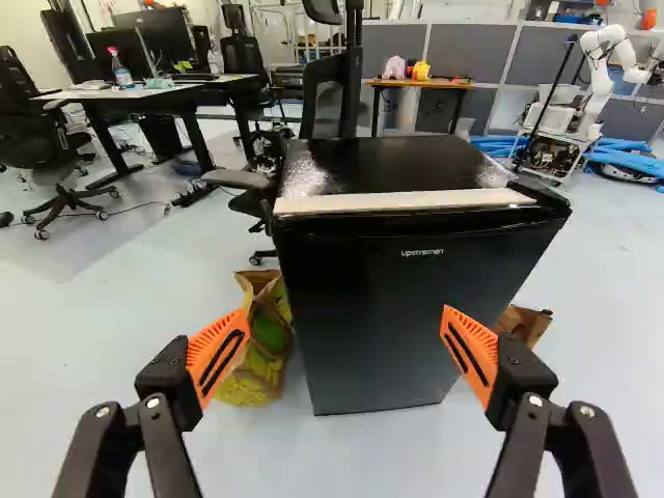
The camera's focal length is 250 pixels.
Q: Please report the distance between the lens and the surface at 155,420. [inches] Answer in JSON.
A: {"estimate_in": 3.8}
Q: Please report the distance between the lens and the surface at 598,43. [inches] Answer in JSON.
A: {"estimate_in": 65.0}
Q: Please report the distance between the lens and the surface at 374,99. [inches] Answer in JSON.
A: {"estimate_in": 112.0}
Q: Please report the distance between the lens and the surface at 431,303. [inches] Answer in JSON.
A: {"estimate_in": 19.2}
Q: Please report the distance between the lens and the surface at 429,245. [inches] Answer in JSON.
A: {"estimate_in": 15.3}
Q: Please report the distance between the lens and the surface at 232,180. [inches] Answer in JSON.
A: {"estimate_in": 33.0}
